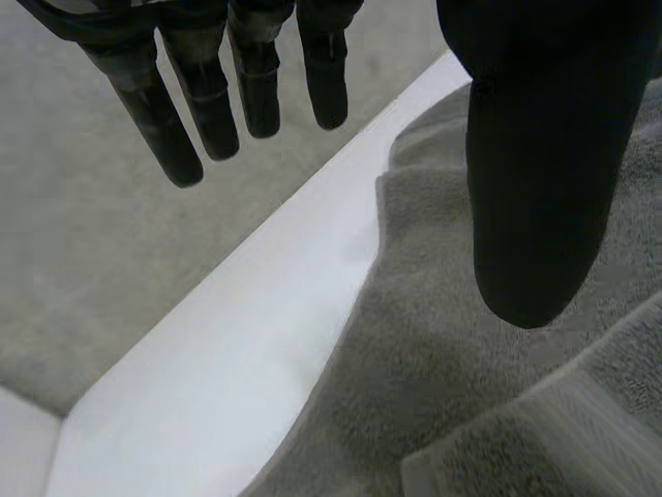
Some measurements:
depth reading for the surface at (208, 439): 42 cm
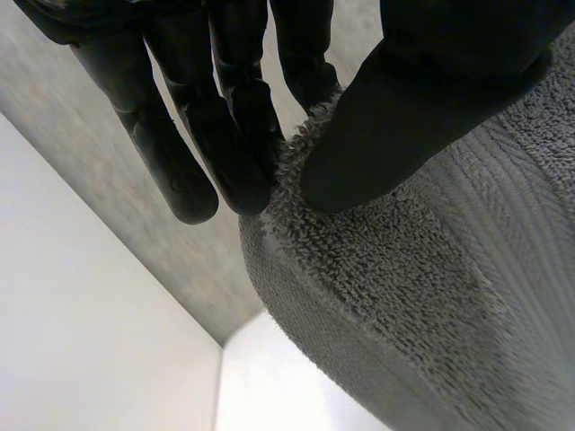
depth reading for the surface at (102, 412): 45 cm
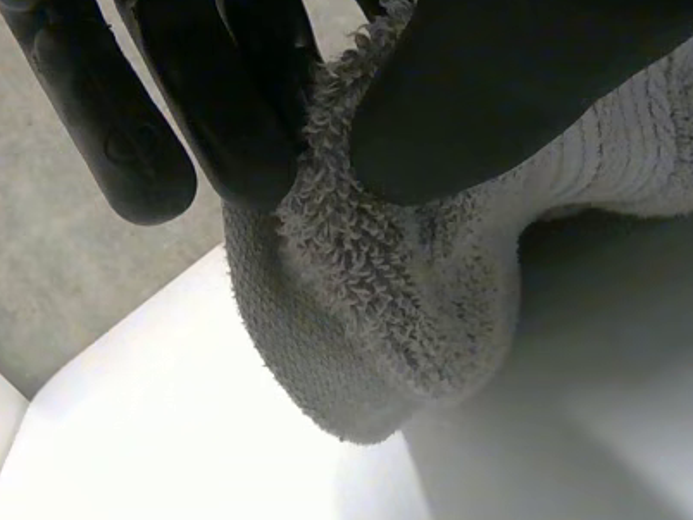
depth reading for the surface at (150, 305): 72 cm
